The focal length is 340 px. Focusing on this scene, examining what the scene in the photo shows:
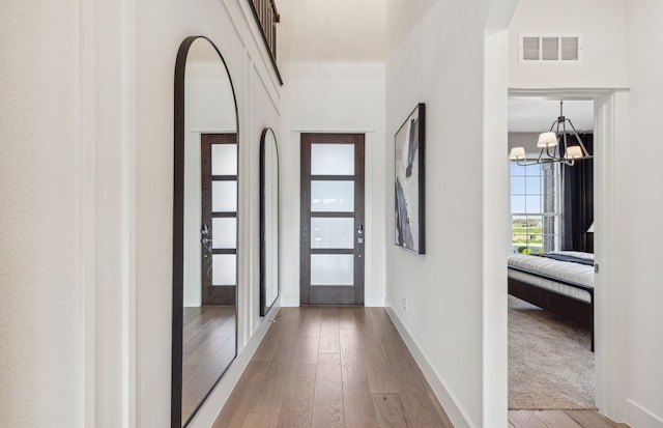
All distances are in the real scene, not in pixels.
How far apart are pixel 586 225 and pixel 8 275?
28.0 ft

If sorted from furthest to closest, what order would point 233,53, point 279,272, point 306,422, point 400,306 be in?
1. point 279,272
2. point 400,306
3. point 233,53
4. point 306,422

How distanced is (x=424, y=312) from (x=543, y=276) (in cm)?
237

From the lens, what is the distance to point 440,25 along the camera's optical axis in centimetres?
223

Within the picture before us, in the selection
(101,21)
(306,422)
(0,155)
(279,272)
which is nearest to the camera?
(0,155)

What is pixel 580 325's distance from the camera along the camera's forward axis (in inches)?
142

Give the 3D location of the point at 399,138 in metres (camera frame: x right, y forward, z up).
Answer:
(0.67, 3.39, 0.75)

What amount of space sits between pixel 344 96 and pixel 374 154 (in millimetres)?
859

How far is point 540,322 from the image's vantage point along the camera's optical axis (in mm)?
3879

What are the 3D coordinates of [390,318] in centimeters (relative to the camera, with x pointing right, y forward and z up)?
(66, 390, -119)

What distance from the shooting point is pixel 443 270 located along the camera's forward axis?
2.13 m

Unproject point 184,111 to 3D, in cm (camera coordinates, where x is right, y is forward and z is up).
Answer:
(-61, 143, 43)

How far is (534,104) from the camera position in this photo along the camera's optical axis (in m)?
5.46

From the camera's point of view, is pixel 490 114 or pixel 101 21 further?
pixel 490 114

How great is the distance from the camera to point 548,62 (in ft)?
6.98

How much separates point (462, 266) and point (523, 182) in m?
6.60

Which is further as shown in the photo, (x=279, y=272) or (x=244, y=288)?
(x=279, y=272)

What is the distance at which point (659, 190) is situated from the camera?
6.11 feet

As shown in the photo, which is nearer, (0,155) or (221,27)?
(0,155)

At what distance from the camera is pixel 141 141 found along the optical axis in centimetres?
115

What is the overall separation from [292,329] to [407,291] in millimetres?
1265

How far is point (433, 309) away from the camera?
2.35m

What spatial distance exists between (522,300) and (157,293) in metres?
4.64
